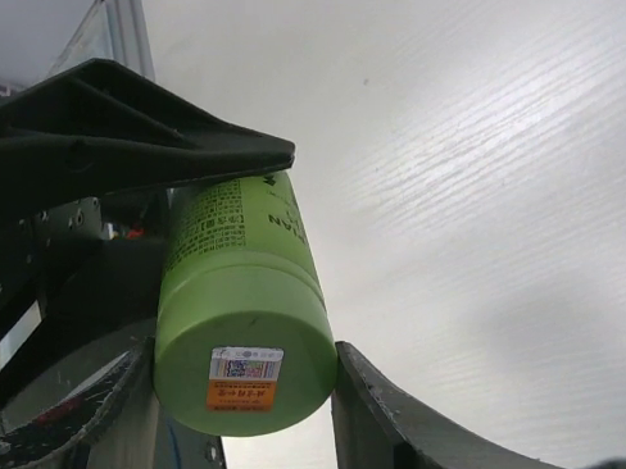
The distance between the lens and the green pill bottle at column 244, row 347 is 0.122 metres.
